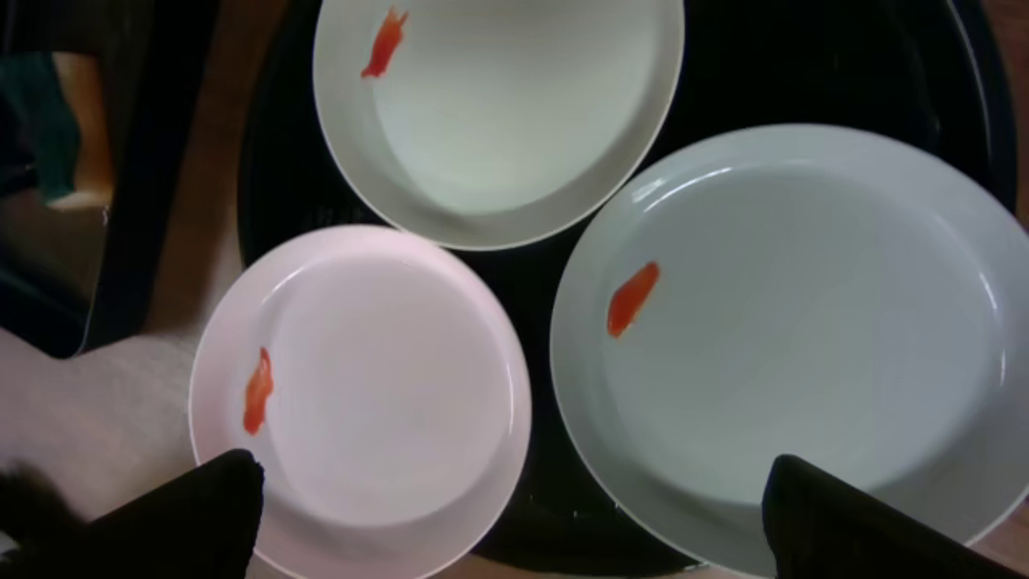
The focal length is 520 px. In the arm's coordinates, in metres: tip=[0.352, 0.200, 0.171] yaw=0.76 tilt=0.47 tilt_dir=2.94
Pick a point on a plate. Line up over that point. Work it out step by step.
Plate: pixel (388, 444)
Going straight down, the gripper lands at: (607, 342)
Error right in the image ≈ -0.121 m
Error up in the image ≈ -0.065 m
Image right, in the arm's axes = (cos(yaw), sin(yaw)) = (cos(0.76), sin(0.76)) = (0.725, 0.689)
Image up, in the arm's axes = (-sin(yaw), cos(yaw)) = (-0.689, 0.725)
Move = error right × image right + error up × image up = -0.121 × (0.725, 0.689) + (-0.065) × (-0.689, 0.725) = (-0.043, -0.130) m
Target = tip + move = (0.352, 0.200) + (-0.043, -0.130) = (0.309, 0.070) m
Length of the move = √((-0.043)² + (-0.130)²) = 0.137 m
Already lined up (within 0.02 m)? 0.137 ≥ 0.02, so no
